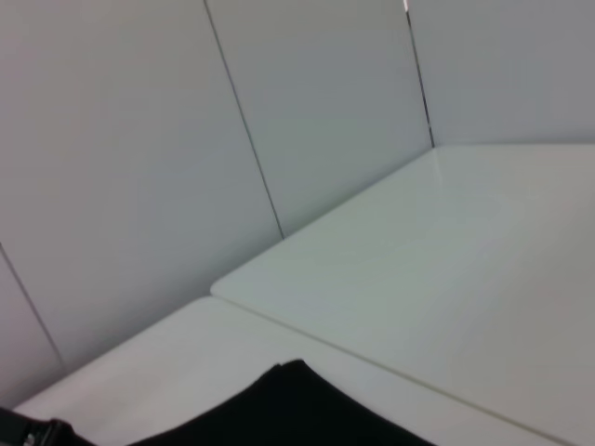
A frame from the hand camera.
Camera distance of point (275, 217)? Around 95.4 centimeters
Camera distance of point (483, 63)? Around 97.7 centimeters
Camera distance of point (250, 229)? Around 92.9 centimeters
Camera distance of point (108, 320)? Around 81.9 centimeters
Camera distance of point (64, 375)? Around 79.3 centimeters
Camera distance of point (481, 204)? Around 83.2 centimeters
